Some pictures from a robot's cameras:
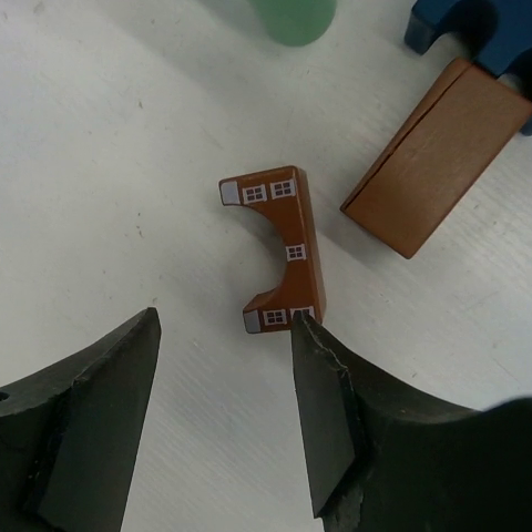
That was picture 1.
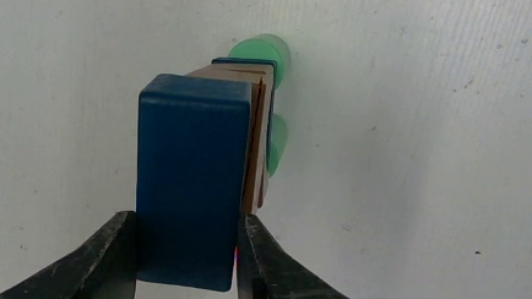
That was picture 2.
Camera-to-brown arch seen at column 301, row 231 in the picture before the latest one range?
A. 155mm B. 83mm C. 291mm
A. 155mm
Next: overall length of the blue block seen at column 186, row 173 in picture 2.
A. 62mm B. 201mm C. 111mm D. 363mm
A. 62mm
